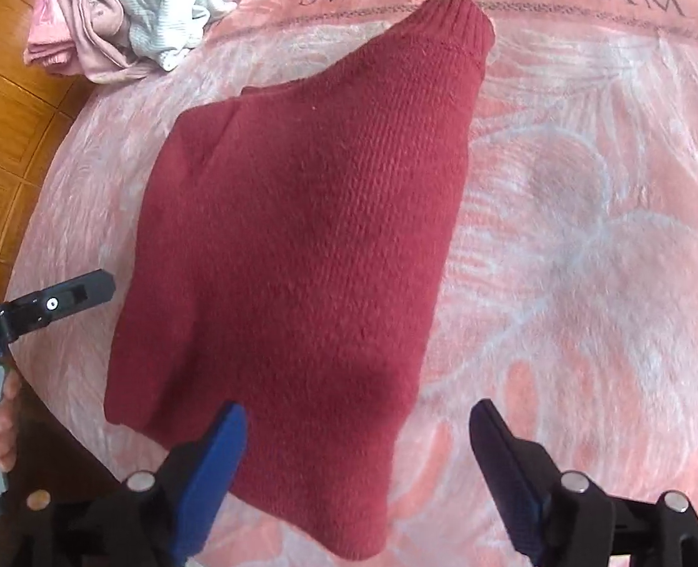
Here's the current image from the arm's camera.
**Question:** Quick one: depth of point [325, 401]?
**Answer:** 15.8 cm.

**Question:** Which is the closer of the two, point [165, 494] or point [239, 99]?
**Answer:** Point [165, 494].

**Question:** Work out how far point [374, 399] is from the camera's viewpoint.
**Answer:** 15.6 cm.

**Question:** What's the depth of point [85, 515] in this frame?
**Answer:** 6.0 cm.

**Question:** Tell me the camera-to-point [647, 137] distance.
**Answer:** 16.4 cm.

